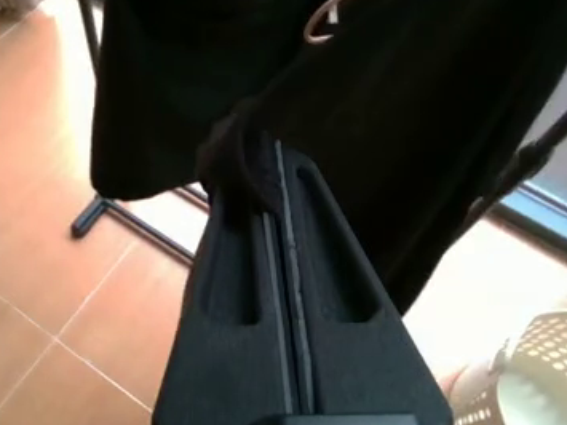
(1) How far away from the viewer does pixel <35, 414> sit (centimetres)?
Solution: The z-distance from the camera to pixel <35, 414> is 112 centimetres.
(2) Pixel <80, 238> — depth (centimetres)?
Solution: The camera sees pixel <80, 238> at a depth of 128 centimetres.
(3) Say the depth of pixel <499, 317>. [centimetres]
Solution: From where the picture was taken, pixel <499, 317> is about 133 centimetres away.
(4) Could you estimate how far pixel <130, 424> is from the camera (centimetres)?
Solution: In camera coordinates, pixel <130, 424> has a depth of 114 centimetres.
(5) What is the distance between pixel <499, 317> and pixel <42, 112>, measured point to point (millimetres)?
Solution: The estimated distance from pixel <42, 112> to pixel <499, 317> is 1314 millimetres.
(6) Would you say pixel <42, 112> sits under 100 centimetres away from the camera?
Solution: no
